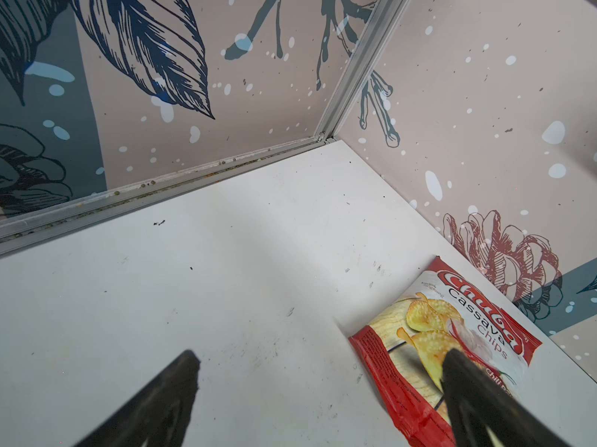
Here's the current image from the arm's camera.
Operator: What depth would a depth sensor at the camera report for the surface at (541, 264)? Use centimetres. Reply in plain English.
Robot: The range from the camera to the surface at (541, 264) is 45.4cm.
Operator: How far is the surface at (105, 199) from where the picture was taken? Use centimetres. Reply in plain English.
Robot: The surface at (105, 199) lies at roughly 33.6cm from the camera.
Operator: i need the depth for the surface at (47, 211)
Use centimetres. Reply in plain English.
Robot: The estimated depth of the surface at (47, 211) from the camera is 29.9cm.
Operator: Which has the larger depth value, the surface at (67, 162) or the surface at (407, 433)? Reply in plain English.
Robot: Of the surface at (67, 162) and the surface at (407, 433), the more remote from the camera is the surface at (67, 162).
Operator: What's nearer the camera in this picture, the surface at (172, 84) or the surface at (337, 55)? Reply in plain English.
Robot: In the comparison between the surface at (172, 84) and the surface at (337, 55), the closer to the camera is the surface at (172, 84).
